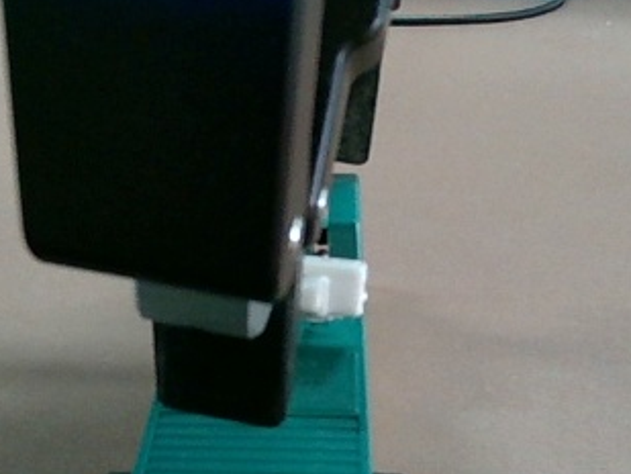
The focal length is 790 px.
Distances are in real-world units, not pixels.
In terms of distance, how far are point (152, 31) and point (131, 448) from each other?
129 mm

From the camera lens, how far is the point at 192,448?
0.144 m

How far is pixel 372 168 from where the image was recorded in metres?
0.323

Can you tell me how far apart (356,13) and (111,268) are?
0.179 ft

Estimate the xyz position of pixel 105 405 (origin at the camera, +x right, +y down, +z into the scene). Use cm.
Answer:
(-5.2, 4.2, 19.6)

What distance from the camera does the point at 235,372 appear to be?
120 millimetres

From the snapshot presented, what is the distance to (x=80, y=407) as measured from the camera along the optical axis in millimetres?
196

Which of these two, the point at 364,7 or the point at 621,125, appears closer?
the point at 364,7

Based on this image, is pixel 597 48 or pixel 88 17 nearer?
pixel 88 17

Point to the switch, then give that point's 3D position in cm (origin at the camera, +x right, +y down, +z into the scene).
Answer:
[254,460], at (-1.1, 4.0, 14.1)

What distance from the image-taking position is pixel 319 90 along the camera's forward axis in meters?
0.110

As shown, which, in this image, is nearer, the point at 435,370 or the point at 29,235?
the point at 29,235

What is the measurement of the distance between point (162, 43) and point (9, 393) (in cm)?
14.9

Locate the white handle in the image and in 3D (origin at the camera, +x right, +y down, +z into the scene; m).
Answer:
(331, 291), at (0.003, 0.011, 0.153)

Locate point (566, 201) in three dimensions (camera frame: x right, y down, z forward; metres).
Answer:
(0.096, -0.013, 0.301)

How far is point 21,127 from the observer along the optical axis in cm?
8.5

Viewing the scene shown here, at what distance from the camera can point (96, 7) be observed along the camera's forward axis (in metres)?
0.078

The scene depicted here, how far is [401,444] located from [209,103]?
12.7 centimetres

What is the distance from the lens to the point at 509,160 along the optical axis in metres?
0.333
